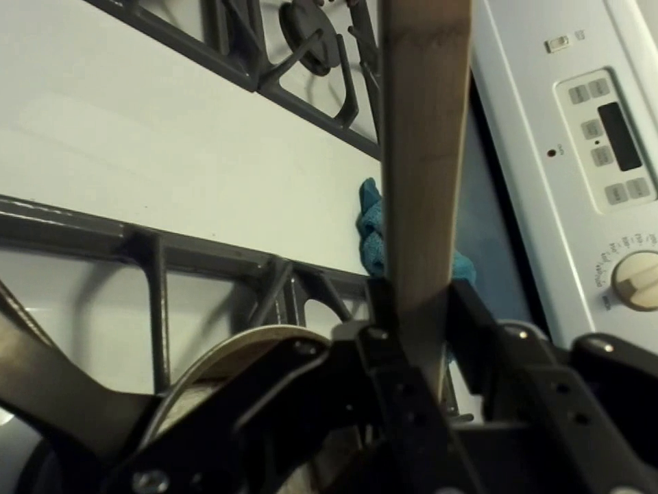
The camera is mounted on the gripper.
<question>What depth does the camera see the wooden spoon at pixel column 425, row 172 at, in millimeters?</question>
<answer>Close to 134 mm.</answer>
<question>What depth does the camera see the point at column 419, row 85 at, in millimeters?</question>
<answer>Close to 121 mm.</answer>
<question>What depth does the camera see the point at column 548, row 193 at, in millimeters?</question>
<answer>Close to 497 mm.</answer>
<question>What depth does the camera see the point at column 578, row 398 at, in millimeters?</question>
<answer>Close to 94 mm.</answer>
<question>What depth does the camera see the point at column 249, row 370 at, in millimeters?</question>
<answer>Close to 111 mm.</answer>
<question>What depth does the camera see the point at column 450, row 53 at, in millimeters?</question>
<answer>Close to 118 mm.</answer>
